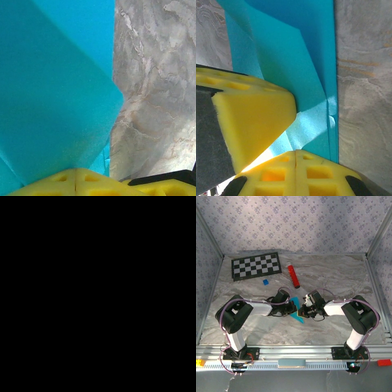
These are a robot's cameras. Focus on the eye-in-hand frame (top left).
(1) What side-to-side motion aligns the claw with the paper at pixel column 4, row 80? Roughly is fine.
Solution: 2 cm left
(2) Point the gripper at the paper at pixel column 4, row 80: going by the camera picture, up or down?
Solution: up
